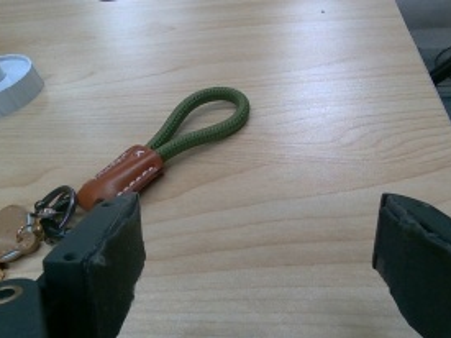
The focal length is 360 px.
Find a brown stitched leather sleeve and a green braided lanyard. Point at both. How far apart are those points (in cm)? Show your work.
Brown stitched leather sleeve: at (133, 169), depth: about 16.0 cm
Green braided lanyard: at (166, 145), depth: about 17.2 cm
Gap across the image: about 1.8 cm
Depth gap = 17.2 - 16.0 = 1.2 cm
Total distance = sqrt(gap across the image^2 + depth gap^2) = sqrt(1.8^2 + 1.2^2) = 2.2 cm
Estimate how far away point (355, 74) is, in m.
0.21
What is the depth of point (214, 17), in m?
0.29
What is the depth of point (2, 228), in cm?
15.5
